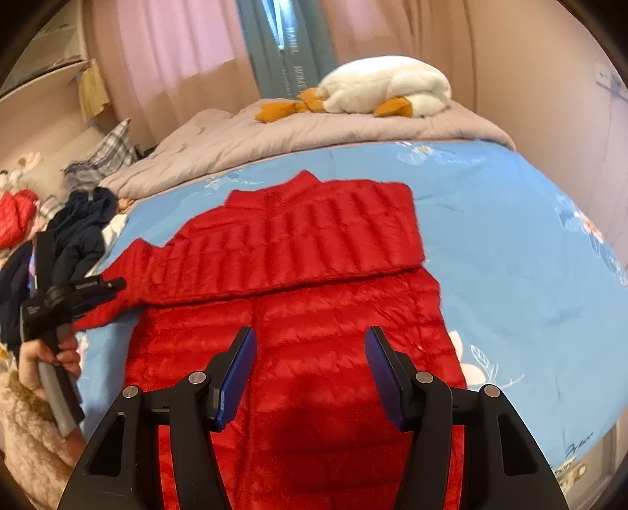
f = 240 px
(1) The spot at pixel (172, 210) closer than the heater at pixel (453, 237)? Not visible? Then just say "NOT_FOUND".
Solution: NOT_FOUND
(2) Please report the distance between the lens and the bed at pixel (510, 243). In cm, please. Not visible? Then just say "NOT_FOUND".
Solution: 27.6 cm
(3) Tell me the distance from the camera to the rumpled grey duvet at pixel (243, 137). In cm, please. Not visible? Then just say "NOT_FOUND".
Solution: 68.6 cm
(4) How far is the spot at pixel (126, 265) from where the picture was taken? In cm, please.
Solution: 34.2 cm
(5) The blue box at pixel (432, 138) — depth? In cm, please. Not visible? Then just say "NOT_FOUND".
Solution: NOT_FOUND
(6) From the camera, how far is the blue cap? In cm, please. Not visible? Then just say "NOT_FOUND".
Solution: NOT_FOUND
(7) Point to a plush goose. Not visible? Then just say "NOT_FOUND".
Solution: (389, 88)
